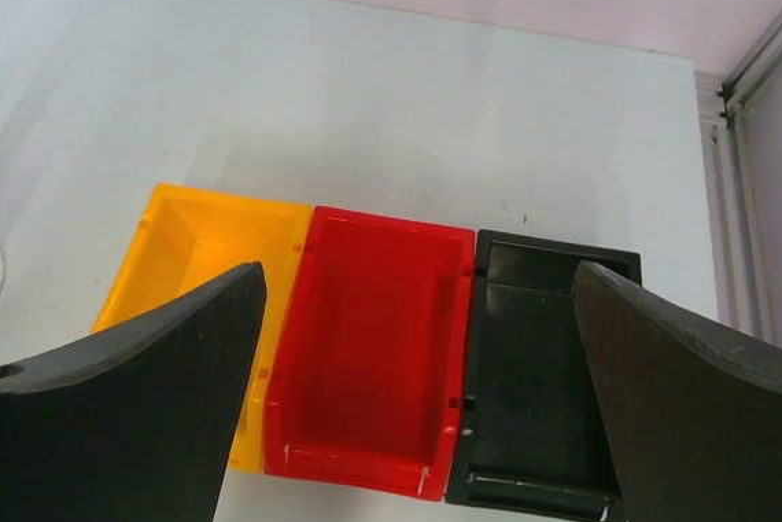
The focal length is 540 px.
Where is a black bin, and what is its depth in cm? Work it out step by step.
Position in the image: (532, 454)
Endpoints: (535, 513), (568, 244)
Apparent size = sqrt((568 - 535)^2 + (513 - 244)^2) = 271 px
True size: about 18.2 cm
Distance from the camera = focal length * true size / apparent size = 540 * 18.2 / 271 = 36.3 cm
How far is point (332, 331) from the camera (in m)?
0.42
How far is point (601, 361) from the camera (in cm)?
12.8
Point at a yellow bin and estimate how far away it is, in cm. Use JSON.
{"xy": [194, 234], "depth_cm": 44.0}
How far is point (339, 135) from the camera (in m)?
0.52
